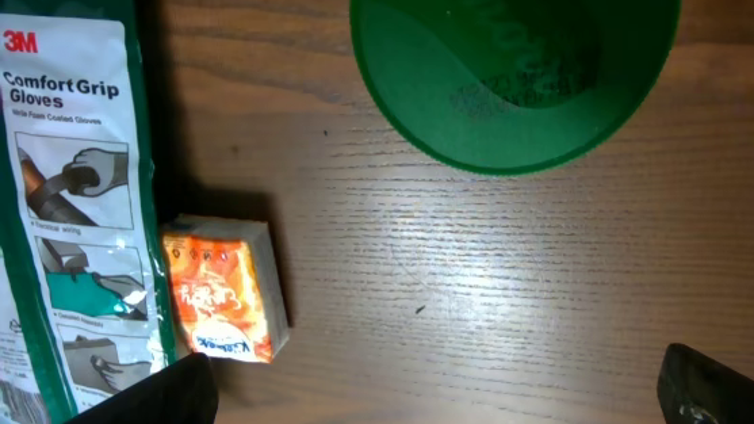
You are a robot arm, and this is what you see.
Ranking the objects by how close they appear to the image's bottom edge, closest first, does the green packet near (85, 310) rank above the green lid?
yes
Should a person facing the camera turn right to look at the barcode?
yes
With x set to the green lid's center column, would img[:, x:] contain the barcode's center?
no
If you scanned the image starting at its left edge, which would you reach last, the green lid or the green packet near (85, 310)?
the green lid
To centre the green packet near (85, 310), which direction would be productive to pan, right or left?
left
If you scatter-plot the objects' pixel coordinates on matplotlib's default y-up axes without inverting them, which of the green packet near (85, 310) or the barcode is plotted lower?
the green packet
